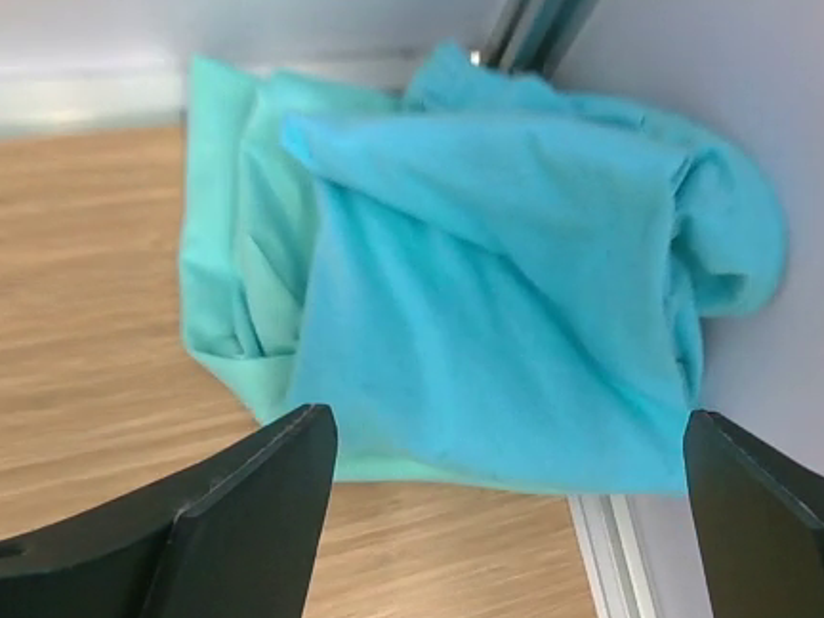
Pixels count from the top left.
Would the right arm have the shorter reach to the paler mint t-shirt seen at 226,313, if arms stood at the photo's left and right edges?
no

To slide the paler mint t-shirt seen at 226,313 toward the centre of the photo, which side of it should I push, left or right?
left

